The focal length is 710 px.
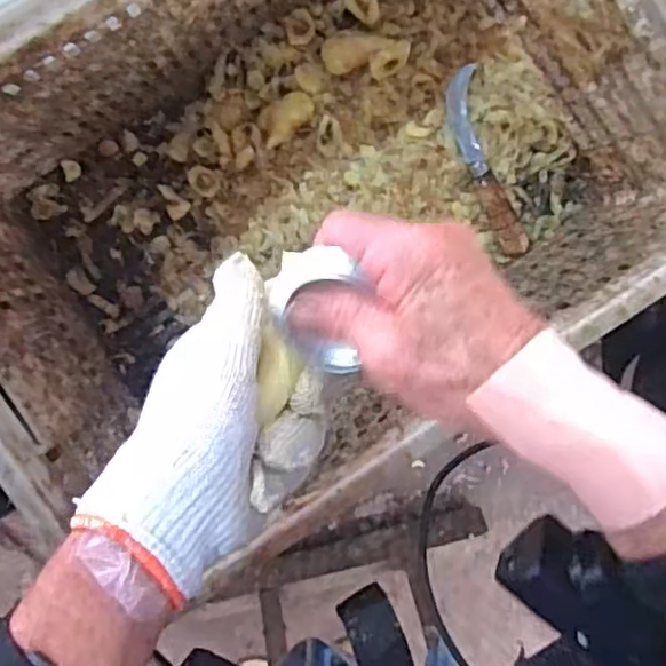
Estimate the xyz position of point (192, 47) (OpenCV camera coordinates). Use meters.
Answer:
(-0.117, -0.242, 0.557)

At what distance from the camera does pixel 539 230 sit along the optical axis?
689 mm

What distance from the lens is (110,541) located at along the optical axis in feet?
0.94

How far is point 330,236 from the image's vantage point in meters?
0.30

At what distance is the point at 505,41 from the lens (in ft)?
2.04

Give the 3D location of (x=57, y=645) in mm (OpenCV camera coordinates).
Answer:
(-103, 113, 280)

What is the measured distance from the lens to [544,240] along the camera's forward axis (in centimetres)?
67.4

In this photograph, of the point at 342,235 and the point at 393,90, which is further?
the point at 393,90

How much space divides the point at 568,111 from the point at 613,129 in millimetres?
67

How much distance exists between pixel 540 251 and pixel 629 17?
23.0 centimetres

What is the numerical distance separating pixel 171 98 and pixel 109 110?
83 mm

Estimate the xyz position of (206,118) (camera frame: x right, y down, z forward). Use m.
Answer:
(-0.122, -0.212, 0.652)

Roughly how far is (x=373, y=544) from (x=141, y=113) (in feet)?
1.55

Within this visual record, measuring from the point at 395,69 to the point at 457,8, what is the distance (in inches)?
3.51

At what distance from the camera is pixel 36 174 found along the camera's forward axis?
647 mm

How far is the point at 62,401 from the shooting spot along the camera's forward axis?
0.53 metres

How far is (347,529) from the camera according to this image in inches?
29.09

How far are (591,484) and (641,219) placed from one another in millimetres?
361

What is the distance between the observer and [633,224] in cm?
55.8
